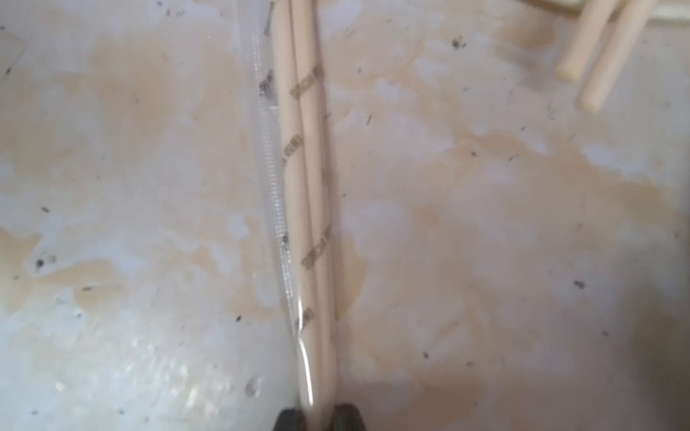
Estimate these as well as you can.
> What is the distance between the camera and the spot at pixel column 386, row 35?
11.2 cm
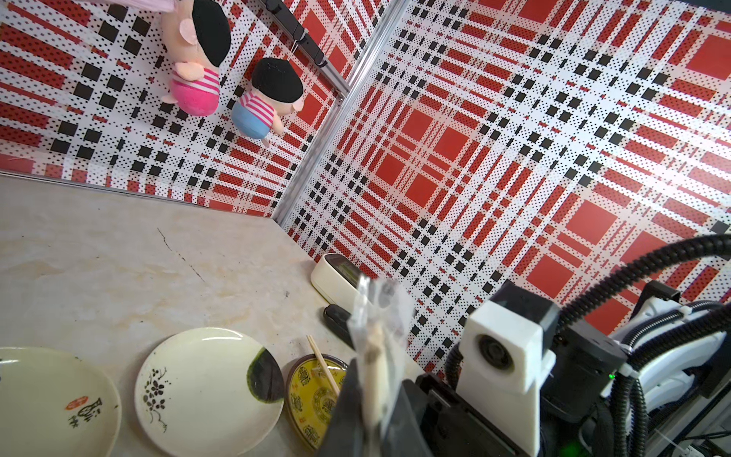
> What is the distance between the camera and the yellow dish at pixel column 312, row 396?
35.7 cm
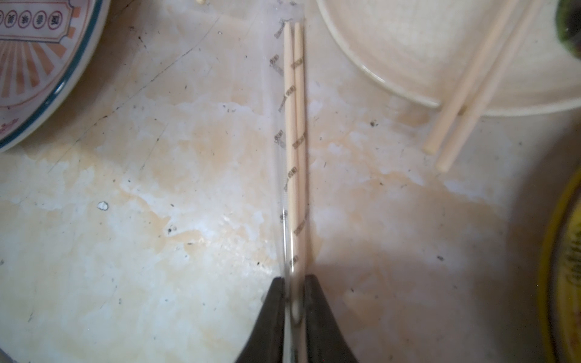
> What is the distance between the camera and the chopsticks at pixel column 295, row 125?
10.5 cm
